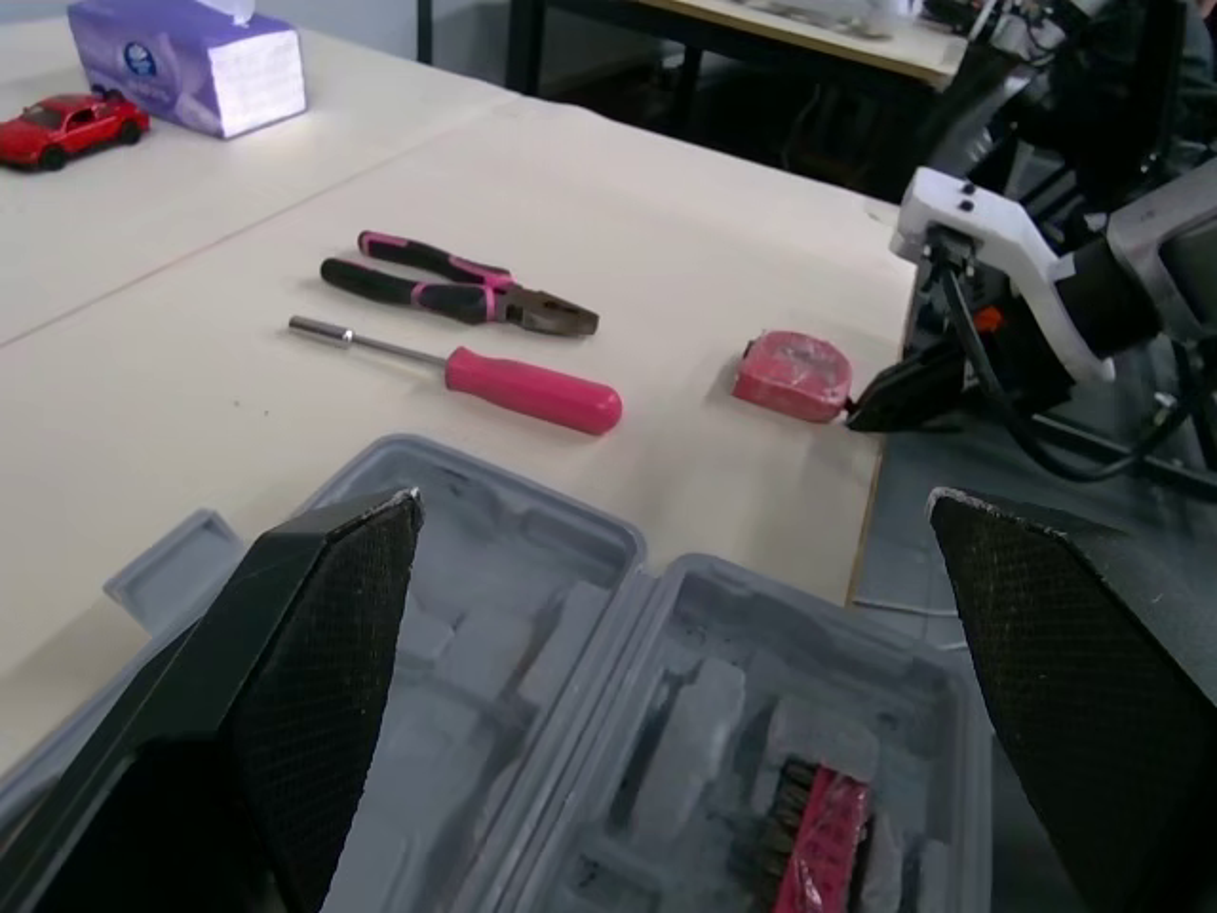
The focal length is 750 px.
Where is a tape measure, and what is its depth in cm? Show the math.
Location: (793, 373)
Edges: (743, 357), (849, 392)
Span in pixels = √((849 - 743)² + (392 - 357)²) = 112 px
Actual span ≈ 6.0 cm
Depth = focal length × actual span / span in pixels = 750 × 6.0 / 112 = 40.2 cm
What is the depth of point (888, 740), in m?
0.25
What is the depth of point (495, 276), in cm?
42.8
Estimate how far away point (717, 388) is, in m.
0.41
